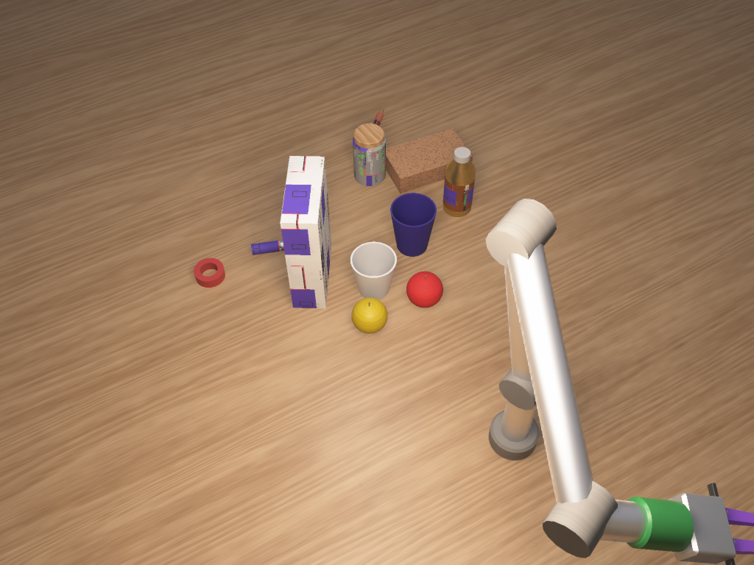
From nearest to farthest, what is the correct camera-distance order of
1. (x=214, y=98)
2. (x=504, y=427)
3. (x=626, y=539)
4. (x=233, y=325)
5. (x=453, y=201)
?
(x=626, y=539) → (x=504, y=427) → (x=233, y=325) → (x=453, y=201) → (x=214, y=98)

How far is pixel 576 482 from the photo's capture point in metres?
0.893

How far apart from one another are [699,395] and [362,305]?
576 mm

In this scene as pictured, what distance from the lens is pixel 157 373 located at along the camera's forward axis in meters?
1.397

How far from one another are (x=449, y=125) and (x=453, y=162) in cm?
26.9

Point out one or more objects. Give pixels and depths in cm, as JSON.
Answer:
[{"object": "box", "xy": [306, 231], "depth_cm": 131.0}, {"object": "bottle", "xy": [459, 184], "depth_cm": 153.5}]

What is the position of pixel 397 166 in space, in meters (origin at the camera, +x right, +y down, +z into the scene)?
(0.041, -0.229, 1.633)

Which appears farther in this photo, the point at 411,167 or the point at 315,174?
the point at 411,167

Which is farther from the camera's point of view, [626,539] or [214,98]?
[214,98]

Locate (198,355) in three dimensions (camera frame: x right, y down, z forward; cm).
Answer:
(-30.6, 12.6, 141.8)

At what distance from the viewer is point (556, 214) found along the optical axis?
1610 millimetres

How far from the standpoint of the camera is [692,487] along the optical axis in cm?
126.6

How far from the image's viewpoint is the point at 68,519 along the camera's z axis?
1.243 metres

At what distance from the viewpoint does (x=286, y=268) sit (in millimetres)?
1534

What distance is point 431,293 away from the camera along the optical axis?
4.701ft

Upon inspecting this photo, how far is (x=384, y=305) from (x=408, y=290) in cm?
5.3

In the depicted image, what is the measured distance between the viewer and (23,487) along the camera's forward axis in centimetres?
127.4

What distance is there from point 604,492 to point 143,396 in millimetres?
792
